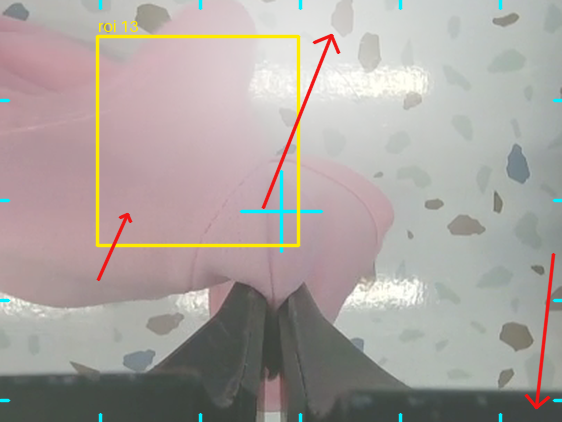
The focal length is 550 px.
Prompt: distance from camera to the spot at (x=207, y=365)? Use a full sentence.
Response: Relative to the camera, the spot at (x=207, y=365) sits at a depth of 0.084 m.

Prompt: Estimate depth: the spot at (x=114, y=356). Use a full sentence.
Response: From the viewpoint of this photo, the spot at (x=114, y=356) is 0.304 m away.

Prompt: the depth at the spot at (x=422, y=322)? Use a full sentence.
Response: The spot at (x=422, y=322) is at a depth of 0.313 m.

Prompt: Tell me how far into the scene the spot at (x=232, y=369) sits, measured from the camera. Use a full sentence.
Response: The distance between the camera and the spot at (x=232, y=369) comes out to 0.081 m.

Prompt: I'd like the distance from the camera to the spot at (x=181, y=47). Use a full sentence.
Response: Relative to the camera, the spot at (x=181, y=47) sits at a depth of 0.210 m.

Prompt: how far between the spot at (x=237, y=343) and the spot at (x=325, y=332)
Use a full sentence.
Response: The straight-line distance between the spot at (x=237, y=343) and the spot at (x=325, y=332) is 0.017 m.

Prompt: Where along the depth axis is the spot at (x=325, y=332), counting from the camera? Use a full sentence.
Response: The spot at (x=325, y=332) has a depth from the camera of 0.099 m.

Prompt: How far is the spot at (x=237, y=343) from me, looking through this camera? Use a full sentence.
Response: From the viewpoint of this photo, the spot at (x=237, y=343) is 0.093 m away.

